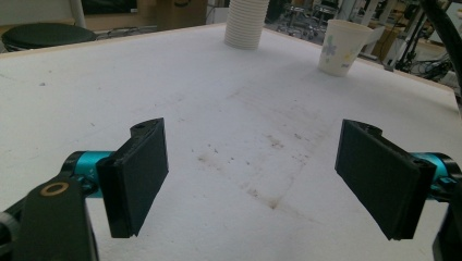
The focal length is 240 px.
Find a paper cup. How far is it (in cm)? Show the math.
Pixel: (347, 35)
Edges: (323, 44), (358, 52)
Span in pixels = sqrt((358 - 323)**2 + (52 - 44)**2) = 36 px
Real span ~ 5.8 cm
Depth = focal length * real span / span in pixels = 240 * 5.8 / 36 = 38.7 cm
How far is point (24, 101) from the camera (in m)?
0.230
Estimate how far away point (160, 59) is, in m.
0.363
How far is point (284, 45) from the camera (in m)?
0.537
